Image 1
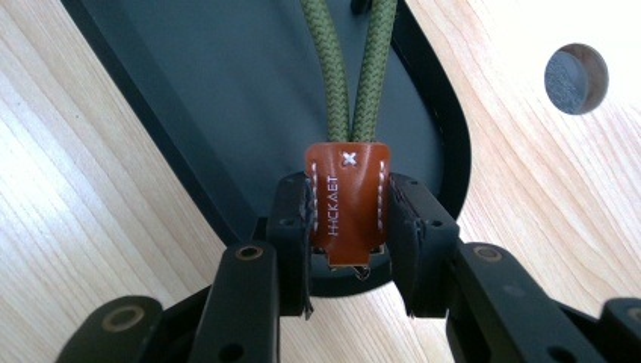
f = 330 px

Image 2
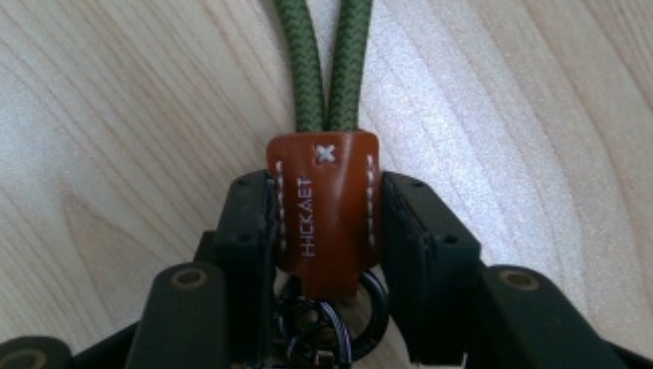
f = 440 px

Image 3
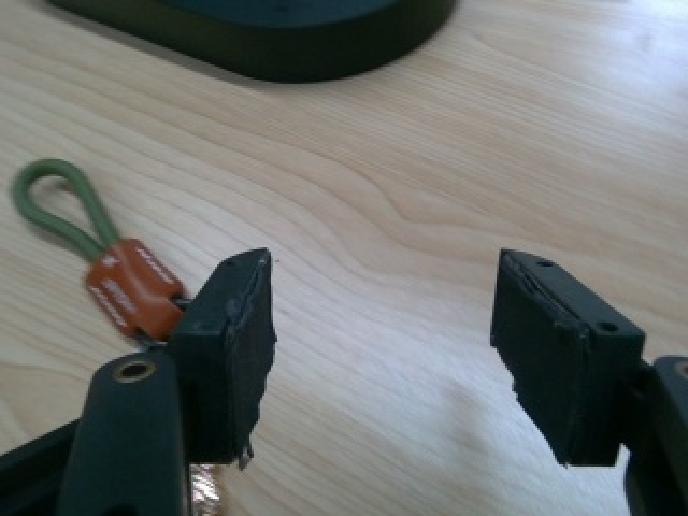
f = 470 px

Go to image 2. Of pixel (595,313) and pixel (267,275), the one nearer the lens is pixel (267,275).
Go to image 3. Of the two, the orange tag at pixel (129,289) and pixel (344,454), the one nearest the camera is pixel (344,454).
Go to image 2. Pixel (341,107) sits 8.7 cm from the camera.
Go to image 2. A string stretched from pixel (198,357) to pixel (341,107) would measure 5.3 cm.
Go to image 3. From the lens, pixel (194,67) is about 23.6 cm away.
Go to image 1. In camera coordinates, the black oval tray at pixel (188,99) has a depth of 19.6 cm.
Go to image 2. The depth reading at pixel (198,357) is 5.3 cm.
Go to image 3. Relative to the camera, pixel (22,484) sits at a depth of 6.0 cm.
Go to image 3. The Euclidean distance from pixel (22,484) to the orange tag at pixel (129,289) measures 10.8 cm.
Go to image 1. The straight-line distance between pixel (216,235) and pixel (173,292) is 4.4 cm.
